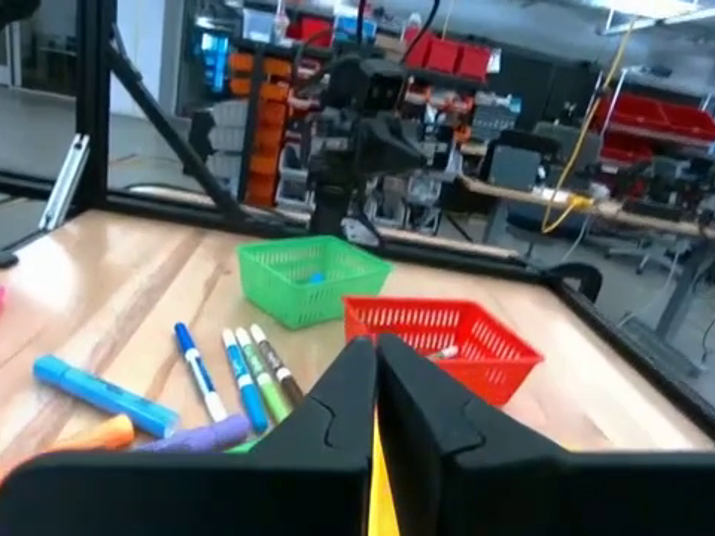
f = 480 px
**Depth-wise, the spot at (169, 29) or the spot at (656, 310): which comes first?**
The spot at (656, 310).

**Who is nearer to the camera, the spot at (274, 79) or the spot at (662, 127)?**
The spot at (274, 79).

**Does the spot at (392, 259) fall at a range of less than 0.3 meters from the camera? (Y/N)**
N.

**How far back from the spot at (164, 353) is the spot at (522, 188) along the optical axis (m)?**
Roughly 1.82 meters.

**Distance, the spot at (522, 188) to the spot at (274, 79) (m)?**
Roughly 1.28 meters.

